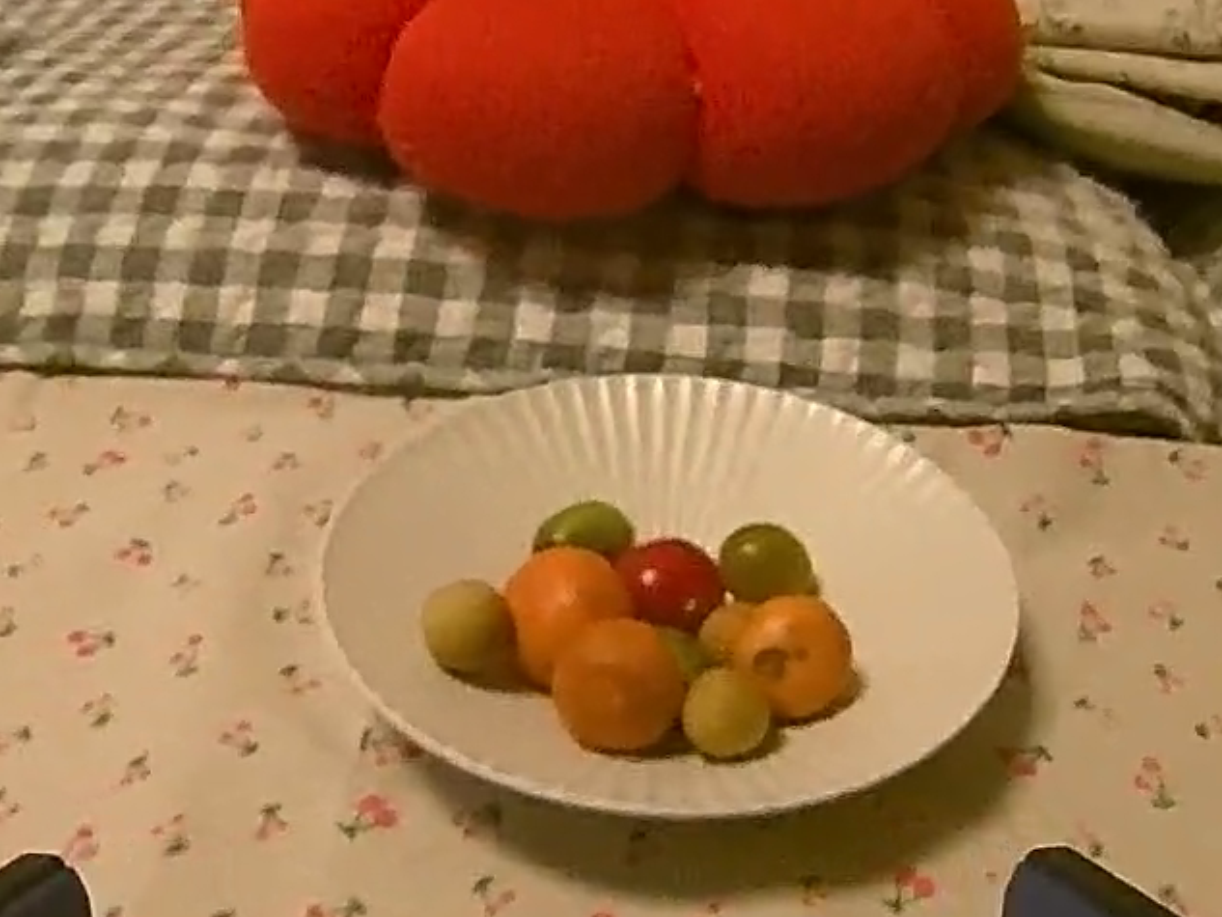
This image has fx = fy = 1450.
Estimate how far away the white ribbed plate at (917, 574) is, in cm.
44.0
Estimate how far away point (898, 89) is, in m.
0.55
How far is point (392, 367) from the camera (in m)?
0.57
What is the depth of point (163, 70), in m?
0.71
